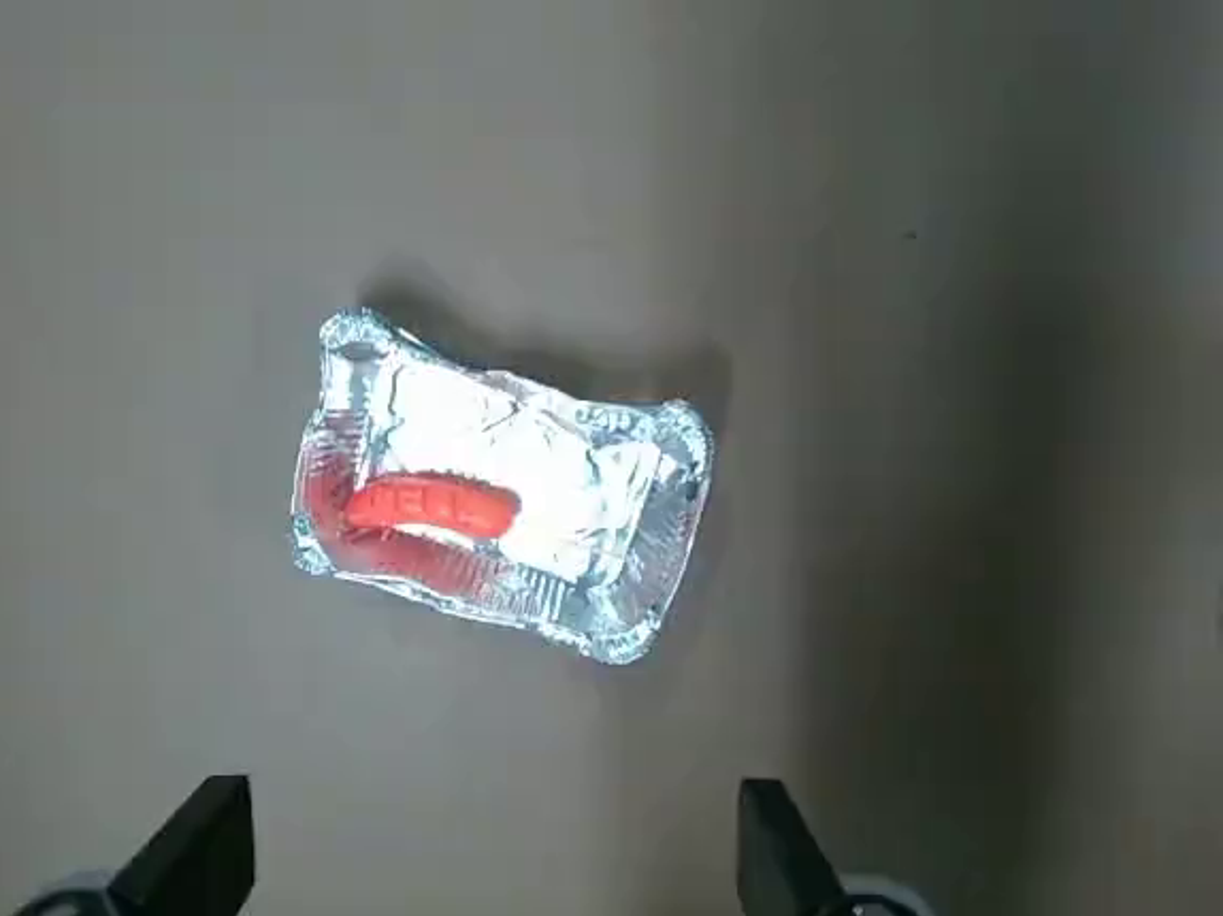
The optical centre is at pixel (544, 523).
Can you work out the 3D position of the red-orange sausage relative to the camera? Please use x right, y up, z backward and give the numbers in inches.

(-2.9, 0.4, -19.5)

